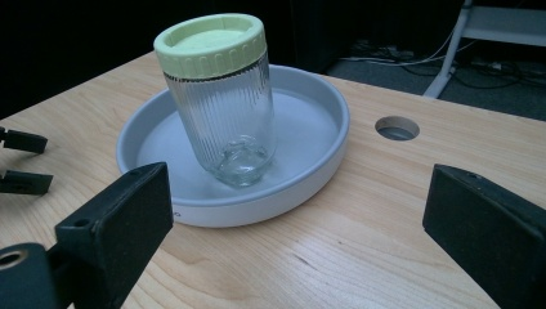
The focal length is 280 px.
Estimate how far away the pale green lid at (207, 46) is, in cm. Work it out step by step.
Actual span ≈ 7.3 cm
Opposite edges: (157, 57), (264, 35)
Span in pixels = √((264 − 157)² + (57 − 35)²) = 109 px
Depth = focal length × actual span / span in pixels = 280 × 7.3 / 109 = 18.8 cm
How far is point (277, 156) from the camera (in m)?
0.301
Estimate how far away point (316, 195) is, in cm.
27.2
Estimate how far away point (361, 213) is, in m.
0.250
